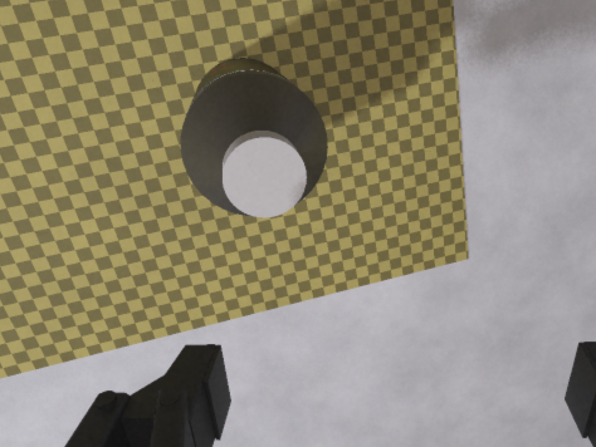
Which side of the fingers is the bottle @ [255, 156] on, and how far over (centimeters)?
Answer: Close to 4.8 cm to the left.
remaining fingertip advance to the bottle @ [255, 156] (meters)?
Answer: The bottle @ [255, 156] is 0.061 m ahead.
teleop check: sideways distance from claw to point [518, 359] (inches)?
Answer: 5.5 in to the right, approximately.
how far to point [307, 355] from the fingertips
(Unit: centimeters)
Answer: roughly 28.0 cm
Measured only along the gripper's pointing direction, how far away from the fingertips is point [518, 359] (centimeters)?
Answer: Roughly 24.9 cm ahead of the tips.
